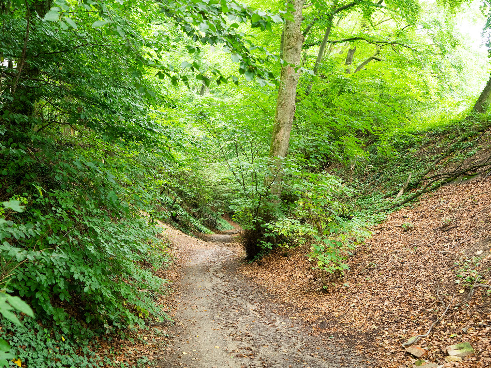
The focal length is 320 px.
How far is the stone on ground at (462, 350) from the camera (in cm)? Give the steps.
Edge pixels: (448, 354), (473, 348)
Real span ≈ 32.4 cm
Span in the image = √((473 - 448)² + (354 - 348)²) = 26 px
Distance = focal length · real span / span in the image = 320 · 32.4 / 26 = 398.8 cm
